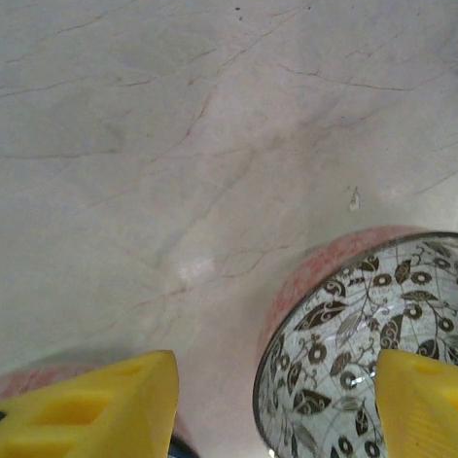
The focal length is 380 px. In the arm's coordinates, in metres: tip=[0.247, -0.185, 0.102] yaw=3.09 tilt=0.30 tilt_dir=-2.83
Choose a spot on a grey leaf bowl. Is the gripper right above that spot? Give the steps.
Grey leaf bowl: at (396, 332)
Spot straight below the gripper: (223, 244)
Offset right in the picture ≈ 0.086 m
Offset up in the picture ≈ -0.055 m
Picture right, in the arm's axes = (cos(yaw), sin(yaw)) = (cos(3.09), sin(3.09)) = (-0.999, 0.052)
Picture up, in the arm's axes = (-sin(yaw), cos(yaw)) = (-0.052, -0.999)
Move = offset right · picture right + offset up · picture up = 0.086 · (-0.999, 0.052) + (-0.055) · (-0.052, -0.999) = (-0.083, 0.059) m
New position = tip + move = (0.247, -0.185) + (-0.083, 0.059) = (0.164, -0.126) m
Distance to move = √((-0.083)² + 0.059²) = 0.102 m
Lined up (within 0.02 m)? 0.102 ≥ 0.02, so no
